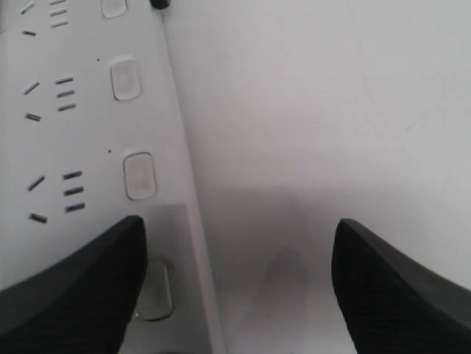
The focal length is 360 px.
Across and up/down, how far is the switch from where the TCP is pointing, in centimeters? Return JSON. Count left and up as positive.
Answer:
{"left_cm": 2.7, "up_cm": -0.7}
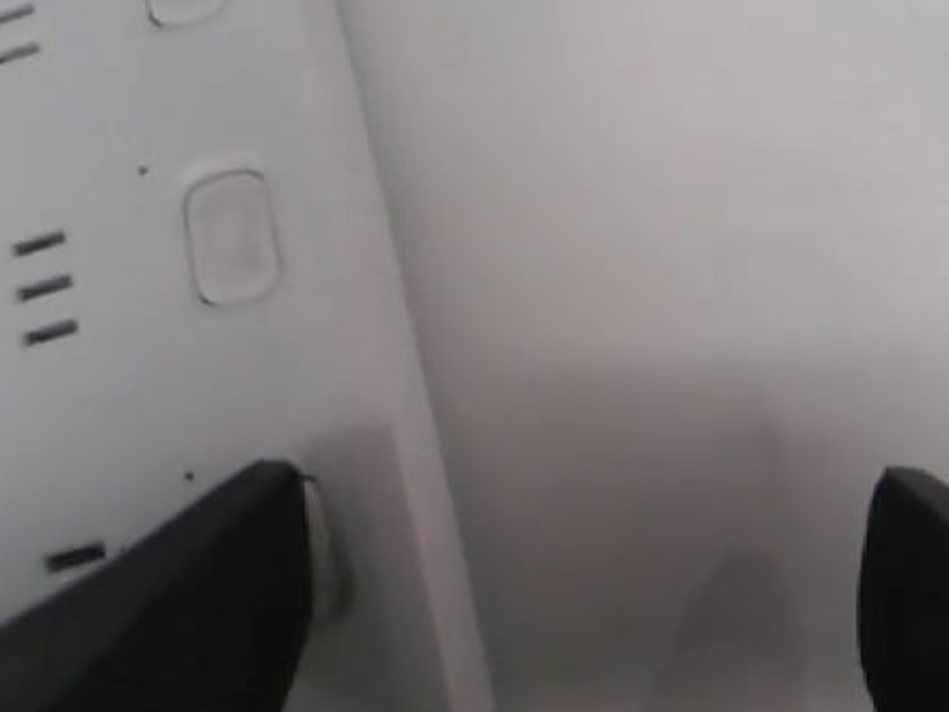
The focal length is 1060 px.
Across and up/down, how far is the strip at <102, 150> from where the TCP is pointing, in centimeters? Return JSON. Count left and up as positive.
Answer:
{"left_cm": 6.4, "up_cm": 4.2}
